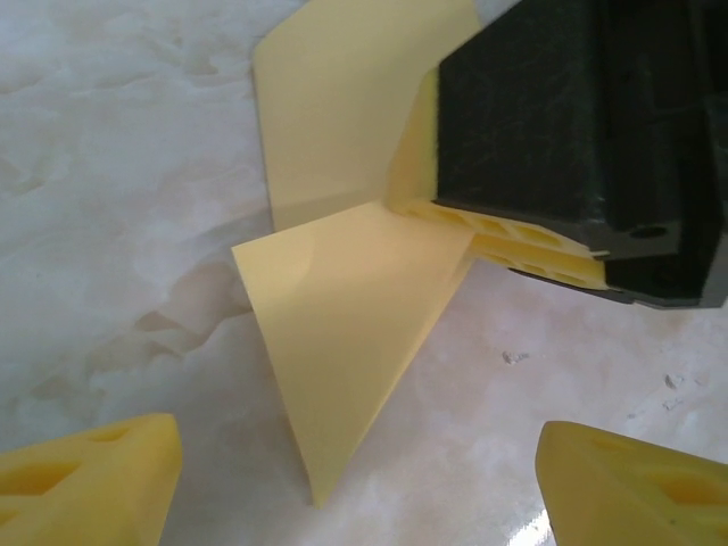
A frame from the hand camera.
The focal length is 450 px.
### Please verify whether the lens is less than 30 mm from the point at (689,145). Reply YES or NO.
NO

### Estimate the distance between the camera and the point at (271,521).
around 148 mm

### From the point at (271,521), how far is the point at (689,145)?
around 152 mm

### What's the range from the camera to the point at (637,424)?
around 191 mm

### Based on this photo, what's the distance between the point at (637,424) and the point at (102,225)?
around 232 mm

### The point at (137,394) is how far from the camera?
around 150 mm

### Going by depth from the camera, is the point at (115,518) the nearer one relative to the point at (102,225)? Reply YES or NO.
YES

### How far away does the point at (496,473) sit from the point where this was shot?
around 170 mm

